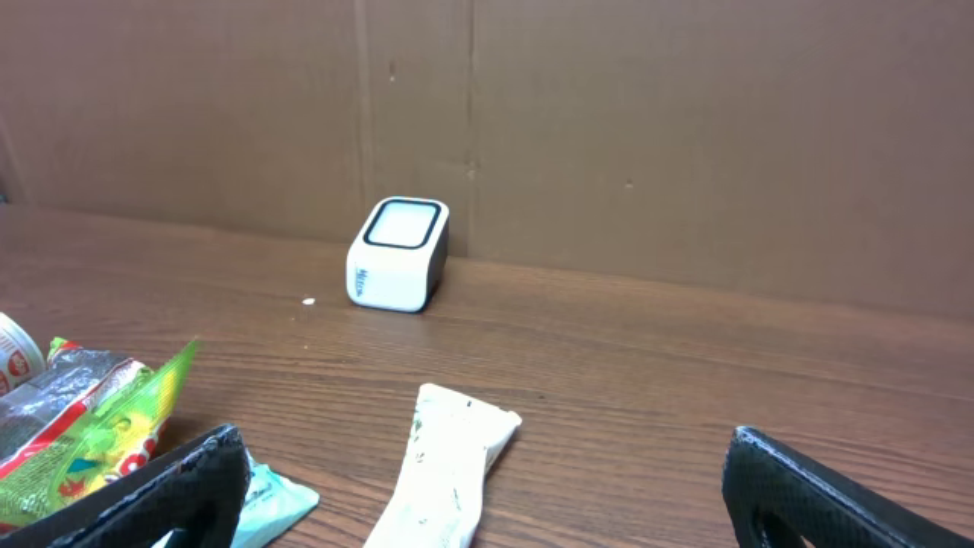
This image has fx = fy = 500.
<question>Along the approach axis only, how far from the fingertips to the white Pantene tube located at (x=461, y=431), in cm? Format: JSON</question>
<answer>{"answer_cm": 18.5}</answer>
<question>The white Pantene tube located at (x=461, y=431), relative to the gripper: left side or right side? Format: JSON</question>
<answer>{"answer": "left"}</answer>
